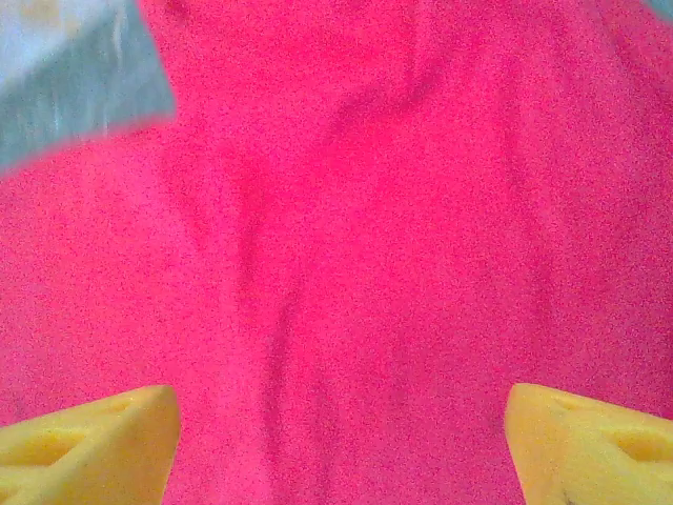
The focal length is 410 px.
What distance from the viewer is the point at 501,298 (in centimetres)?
19.7

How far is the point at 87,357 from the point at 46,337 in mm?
43

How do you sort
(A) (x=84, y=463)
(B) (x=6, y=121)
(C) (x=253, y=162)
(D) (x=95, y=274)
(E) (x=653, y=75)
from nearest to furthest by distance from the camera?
(A) (x=84, y=463) → (E) (x=653, y=75) → (C) (x=253, y=162) → (D) (x=95, y=274) → (B) (x=6, y=121)

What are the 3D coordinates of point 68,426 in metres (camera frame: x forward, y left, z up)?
(0.071, 0.048, -0.031)

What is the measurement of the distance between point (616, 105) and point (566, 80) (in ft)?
0.081

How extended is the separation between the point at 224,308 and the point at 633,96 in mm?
236

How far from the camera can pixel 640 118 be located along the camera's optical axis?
18.1cm

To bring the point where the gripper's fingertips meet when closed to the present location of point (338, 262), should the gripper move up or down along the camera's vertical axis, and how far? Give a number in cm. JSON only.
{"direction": "up", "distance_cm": 2.8}

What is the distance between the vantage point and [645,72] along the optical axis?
0.181 metres

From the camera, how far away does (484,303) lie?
0.199 m

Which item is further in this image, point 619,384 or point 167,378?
point 167,378

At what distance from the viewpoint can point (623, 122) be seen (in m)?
0.183

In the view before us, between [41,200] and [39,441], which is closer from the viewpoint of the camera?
[39,441]

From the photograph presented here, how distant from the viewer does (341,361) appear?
22.2cm

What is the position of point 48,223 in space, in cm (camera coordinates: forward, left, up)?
(30.1, 21.6, 1.9)

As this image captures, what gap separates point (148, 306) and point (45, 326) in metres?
0.098

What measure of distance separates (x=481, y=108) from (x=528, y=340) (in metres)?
0.114

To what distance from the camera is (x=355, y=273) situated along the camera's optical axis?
8.71 inches

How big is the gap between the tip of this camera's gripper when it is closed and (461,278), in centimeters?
12.7

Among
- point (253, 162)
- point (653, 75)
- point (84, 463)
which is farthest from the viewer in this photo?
point (253, 162)

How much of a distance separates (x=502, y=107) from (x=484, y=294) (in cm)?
9.1

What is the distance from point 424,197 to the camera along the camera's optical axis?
0.690ft

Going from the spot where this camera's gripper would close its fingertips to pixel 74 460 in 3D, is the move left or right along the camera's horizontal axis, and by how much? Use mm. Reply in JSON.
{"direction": "left", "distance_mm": 41}

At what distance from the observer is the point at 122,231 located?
10.90 inches

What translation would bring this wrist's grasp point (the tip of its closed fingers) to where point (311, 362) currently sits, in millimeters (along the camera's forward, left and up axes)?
(134, 17, -28)

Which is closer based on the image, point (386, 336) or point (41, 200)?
point (386, 336)

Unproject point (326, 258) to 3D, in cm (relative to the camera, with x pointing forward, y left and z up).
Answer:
(22.6, 0.8, -0.5)
